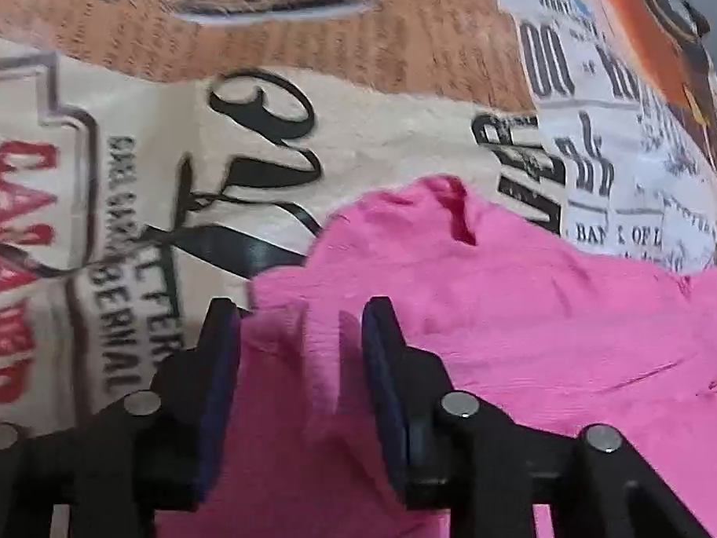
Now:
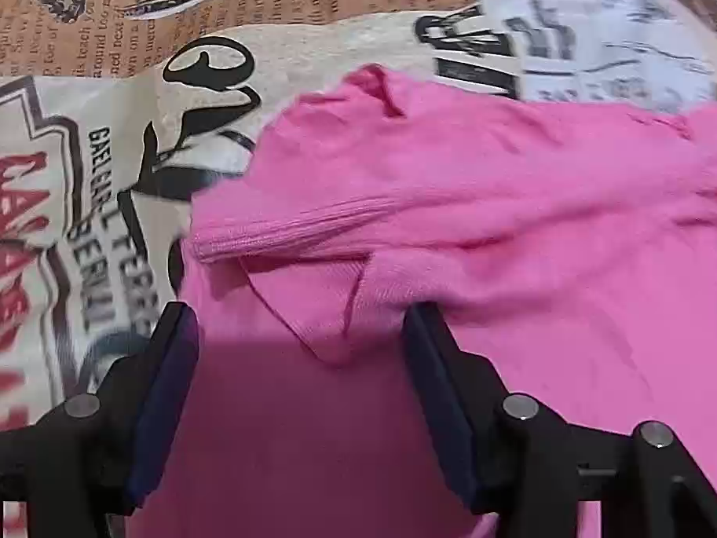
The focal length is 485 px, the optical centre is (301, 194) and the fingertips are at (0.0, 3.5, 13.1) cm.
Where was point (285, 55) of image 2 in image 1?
[346, 120]
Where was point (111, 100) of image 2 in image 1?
[139, 105]
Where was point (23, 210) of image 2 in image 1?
[24, 212]
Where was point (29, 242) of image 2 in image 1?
[32, 256]
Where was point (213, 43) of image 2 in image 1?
[271, 81]
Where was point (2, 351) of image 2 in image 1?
[7, 398]
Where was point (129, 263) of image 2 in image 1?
[158, 321]
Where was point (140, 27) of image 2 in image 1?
[183, 29]
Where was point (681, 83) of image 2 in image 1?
[691, 240]
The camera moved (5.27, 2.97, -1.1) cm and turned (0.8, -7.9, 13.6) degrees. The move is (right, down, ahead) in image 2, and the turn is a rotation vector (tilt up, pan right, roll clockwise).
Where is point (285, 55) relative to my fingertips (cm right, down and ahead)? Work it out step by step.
Match in image 1: (346, 120)
Lens distortion: small
With the camera's turn undone = (346, 120) rotated by (-0.8, 7.9, -13.6) degrees = (396, 109)
Shift in x = 396 − 285 = 111 px
Pixels from centre = 396 − 301 = 95 px
Depth = (focal length × move right − pixels from centre × move ahead) ÷ shift = (485 × 5.27 − 95 × (-1.1)) ÷ 111 = (2555.95 − (-104.5)) ÷ 111 = 2660.45 ÷ 111 = 24.0 cm
Right of the camera ≈ -0.8 cm
Down from the camera ≈ -7.1 cm
Offset = (right, down, depth) − fingertips = (-0.8, -7.1, 24.0) − (0.0, 3.5, 13.1) = (-0.8, -10.6, 10.9) cm
If I closed now, would that point be between the fingertips? no
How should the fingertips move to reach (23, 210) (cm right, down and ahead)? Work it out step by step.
Match in image 1: (24, 212)
Lens distortion: too large to triangulate
Depth ≈ 23.1 cm
Right of the camera ≈ -15.0 cm
Down from the camera ≈ 0.9 cm
Offset = (right, down, depth) − fingertips = (-15.0, 0.9, 23.1) − (0.0, 3.5, 13.1) = (-15.0, -2.6, 10.0) cm
If I closed now, would that point be between the fingertips? no
